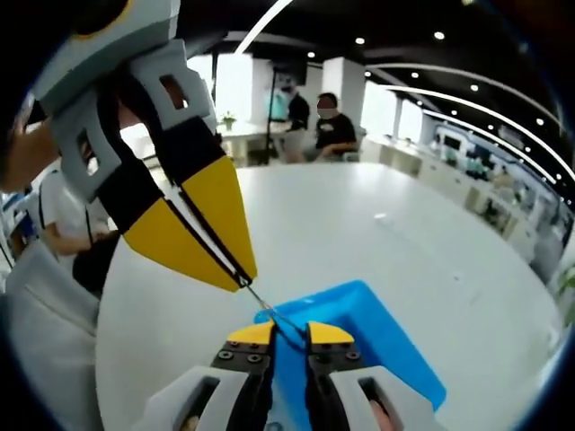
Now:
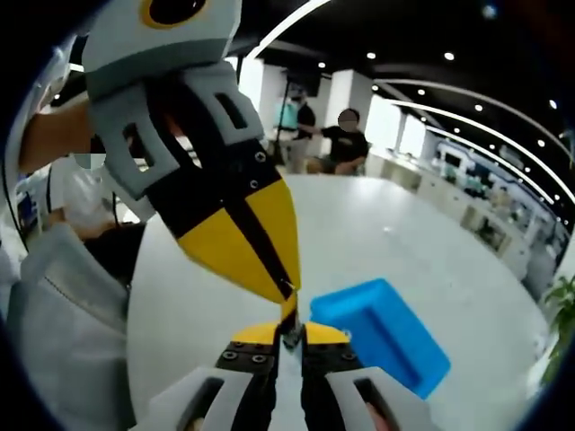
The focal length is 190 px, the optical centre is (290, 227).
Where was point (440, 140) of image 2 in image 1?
[438, 123]
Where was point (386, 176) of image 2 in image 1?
[385, 162]
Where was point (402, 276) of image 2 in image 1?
[396, 270]
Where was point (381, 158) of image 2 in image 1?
[379, 144]
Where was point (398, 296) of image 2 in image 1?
[382, 302]
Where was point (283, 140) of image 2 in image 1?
[275, 132]
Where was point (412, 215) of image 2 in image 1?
[410, 199]
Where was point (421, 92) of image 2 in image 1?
[415, 75]
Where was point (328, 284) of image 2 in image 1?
[301, 285]
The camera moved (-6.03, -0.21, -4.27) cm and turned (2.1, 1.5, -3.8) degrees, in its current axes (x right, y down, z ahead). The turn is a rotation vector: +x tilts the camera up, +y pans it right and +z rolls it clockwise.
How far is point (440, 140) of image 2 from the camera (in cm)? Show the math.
In image 1: (438, 123)
Lens distortion: too large to triangulate
Depth ≈ 371.0 cm
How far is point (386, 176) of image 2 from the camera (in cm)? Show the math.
In image 1: (385, 162)
Lens distortion: too large to triangulate
Depth ≈ 257.6 cm
